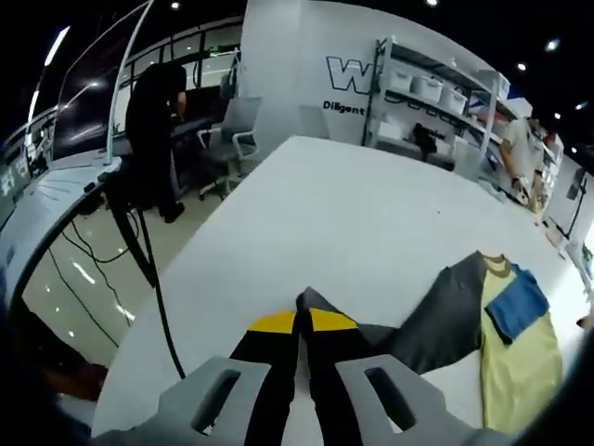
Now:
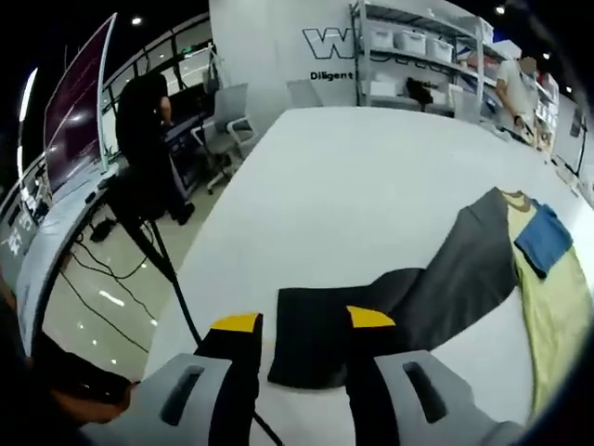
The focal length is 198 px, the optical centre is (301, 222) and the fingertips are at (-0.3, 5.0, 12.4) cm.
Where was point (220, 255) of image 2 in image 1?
[207, 270]
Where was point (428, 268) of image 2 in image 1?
[400, 328]
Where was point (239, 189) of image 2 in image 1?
[235, 204]
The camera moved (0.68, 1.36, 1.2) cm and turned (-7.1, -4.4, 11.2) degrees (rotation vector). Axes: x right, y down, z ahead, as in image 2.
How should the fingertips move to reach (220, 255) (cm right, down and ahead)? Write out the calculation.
Same point in image 1: (207, 270)
Lens distortion: too large to triangulate
Depth ≈ 22.1 cm
Right of the camera ≈ -9.8 cm
Down from the camera ≈ 3.9 cm
From the fingertips = (right, down, depth) - fingertips = (-9.8, 3.9, 22.1) - (-0.3, 5.0, 12.4) = (-9.5, -1.1, 9.7) cm
Would closing now pinch that exact spot? no
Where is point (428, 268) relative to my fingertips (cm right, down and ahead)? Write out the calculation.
Same point in image 1: (400, 328)
Lens distortion: large, but it has little effect on this depth
With the camera's turn undone = (400, 328) rotated by (7.1, 4.4, -11.2) degrees = (431, 280)
Disparity in y = 280 - 268 = 12 px
Pixels from centre = 280 - 222 = 58 px
Depth = (focal length × move down - pixels from centre × move ahead) / disparity = (198 × 1.36 - 58 × 1.2) / 12 = (269.28 - 69.6) / 12 = 199.68 / 12 = 16.6 cm
Right of the camera ≈ 12.8 cm
Down from the camera ≈ 4.6 cm
From the fingertips = (right, down, depth) - fingertips = (12.8, 4.6, 16.6) - (-0.3, 5.0, 12.4) = (13.1, -0.4, 4.2) cm
Would closing now pinch that exact spot? no
